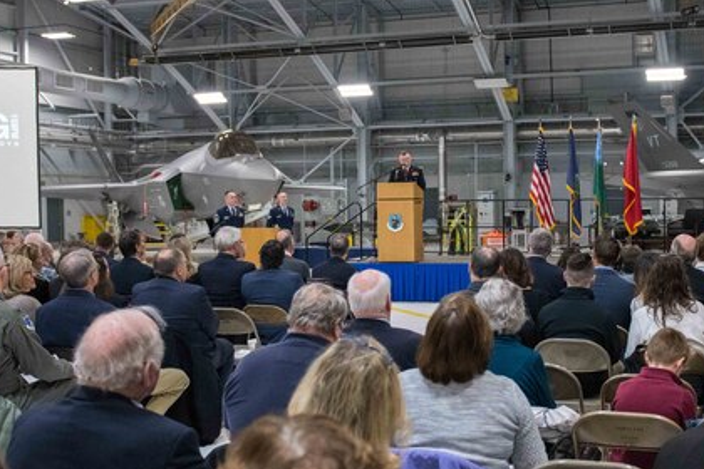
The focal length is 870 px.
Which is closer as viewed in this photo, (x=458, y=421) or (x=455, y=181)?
(x=458, y=421)

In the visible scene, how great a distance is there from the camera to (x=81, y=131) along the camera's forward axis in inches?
1075

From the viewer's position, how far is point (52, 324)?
17.1 ft

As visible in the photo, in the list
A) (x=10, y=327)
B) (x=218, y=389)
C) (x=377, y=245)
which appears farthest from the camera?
(x=377, y=245)

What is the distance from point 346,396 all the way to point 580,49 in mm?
23443

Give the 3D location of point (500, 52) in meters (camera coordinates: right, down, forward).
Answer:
(4.04, -4.95, 23.38)

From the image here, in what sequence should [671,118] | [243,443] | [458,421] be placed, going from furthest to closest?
[671,118]
[458,421]
[243,443]

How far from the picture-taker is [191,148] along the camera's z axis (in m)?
28.6

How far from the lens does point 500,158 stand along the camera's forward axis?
2567cm

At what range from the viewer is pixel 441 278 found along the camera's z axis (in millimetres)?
12524

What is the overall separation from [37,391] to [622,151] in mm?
20941

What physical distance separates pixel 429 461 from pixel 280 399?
3.73 ft

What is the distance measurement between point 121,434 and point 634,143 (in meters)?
12.4

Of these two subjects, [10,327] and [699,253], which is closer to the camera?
[10,327]

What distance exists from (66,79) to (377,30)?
8541 mm

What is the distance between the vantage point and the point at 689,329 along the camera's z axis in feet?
15.8

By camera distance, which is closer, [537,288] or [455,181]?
[537,288]

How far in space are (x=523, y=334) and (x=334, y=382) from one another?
3.35 meters

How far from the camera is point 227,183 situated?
19.9 meters

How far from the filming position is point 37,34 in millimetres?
24992

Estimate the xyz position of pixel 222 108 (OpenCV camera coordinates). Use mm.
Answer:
(-4058, -4027, 28542)

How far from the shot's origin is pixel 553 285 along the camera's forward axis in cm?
667

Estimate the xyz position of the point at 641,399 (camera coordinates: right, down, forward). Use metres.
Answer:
(1.22, 0.70, 3.55)
